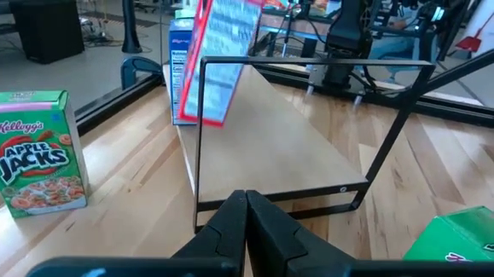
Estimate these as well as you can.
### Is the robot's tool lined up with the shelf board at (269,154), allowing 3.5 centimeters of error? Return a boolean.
False

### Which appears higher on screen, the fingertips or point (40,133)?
Point (40,133).

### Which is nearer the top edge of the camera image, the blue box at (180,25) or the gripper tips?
The blue box at (180,25).

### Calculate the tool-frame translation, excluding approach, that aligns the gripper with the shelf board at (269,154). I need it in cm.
Right: 4.6 centimeters; down: 6.0 centimeters.

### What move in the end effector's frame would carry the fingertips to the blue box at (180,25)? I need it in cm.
Left: 6.1 centimeters; up: 9.0 centimeters; forward: 26.2 centimeters.

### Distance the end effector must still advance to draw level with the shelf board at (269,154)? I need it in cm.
22.5 centimeters.

